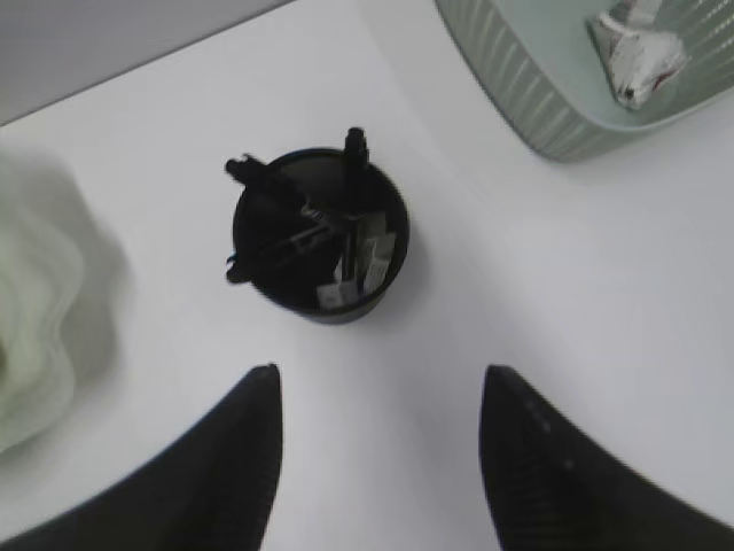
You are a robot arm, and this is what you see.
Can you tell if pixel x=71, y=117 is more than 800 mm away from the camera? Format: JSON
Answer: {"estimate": false}
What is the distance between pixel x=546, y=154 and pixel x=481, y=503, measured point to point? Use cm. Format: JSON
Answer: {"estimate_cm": 21.7}
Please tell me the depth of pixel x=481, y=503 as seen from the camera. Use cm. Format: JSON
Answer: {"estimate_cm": 33.7}
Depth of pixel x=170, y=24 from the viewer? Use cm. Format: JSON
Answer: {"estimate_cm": 36.1}
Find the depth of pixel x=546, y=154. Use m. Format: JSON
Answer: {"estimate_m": 0.360}
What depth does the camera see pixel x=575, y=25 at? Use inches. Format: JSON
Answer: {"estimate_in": 15.3}
